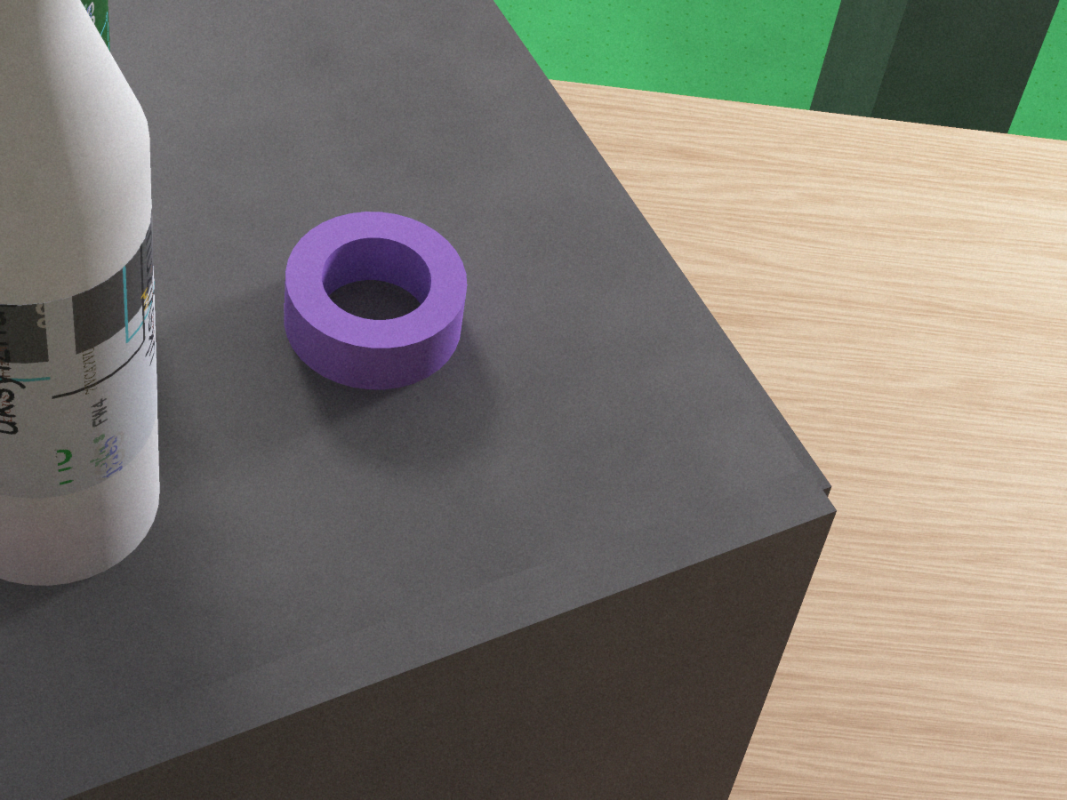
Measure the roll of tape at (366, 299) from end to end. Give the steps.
True size ≈ 5.2 cm
Endpoints: (284, 296), (464, 304)
Size in pixels = √((464 − 284)² + (304 − 296)²) = 180 px
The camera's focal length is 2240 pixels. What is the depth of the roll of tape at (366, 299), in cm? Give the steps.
Depth = focal length × true size ÷ size in pixels = 2240 × 5.2 ÷ 180 = 64.7 cm
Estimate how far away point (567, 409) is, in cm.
65.5
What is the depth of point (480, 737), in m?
0.645
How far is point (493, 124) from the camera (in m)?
0.725
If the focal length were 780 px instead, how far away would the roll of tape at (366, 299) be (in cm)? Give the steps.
Depth = focal length × true size ÷ size in pixels = 780 × 5.2 ÷ 180 = 22.5 cm
